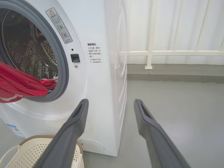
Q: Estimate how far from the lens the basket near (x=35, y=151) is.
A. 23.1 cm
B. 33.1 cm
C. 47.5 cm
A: C. 47.5 cm
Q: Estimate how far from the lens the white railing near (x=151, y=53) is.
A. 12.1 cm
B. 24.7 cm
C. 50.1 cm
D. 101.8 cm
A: D. 101.8 cm
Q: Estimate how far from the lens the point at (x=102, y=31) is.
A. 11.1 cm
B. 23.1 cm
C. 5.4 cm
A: B. 23.1 cm
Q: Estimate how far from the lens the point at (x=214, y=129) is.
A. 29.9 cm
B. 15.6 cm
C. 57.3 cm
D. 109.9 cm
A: C. 57.3 cm
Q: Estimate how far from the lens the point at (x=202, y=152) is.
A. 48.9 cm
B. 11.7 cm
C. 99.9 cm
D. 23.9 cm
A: A. 48.9 cm
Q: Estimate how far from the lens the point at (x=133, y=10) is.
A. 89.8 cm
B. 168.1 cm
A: A. 89.8 cm
